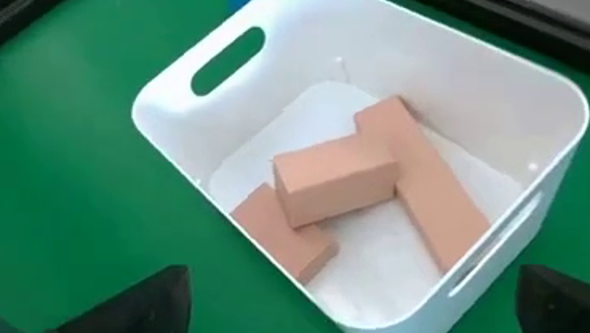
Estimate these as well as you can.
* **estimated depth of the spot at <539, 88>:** 22.6 centimeters.
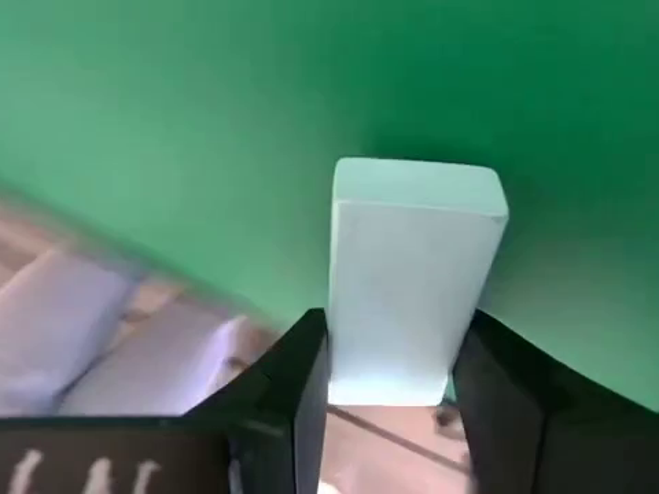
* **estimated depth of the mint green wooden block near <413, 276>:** 8.6 centimeters.
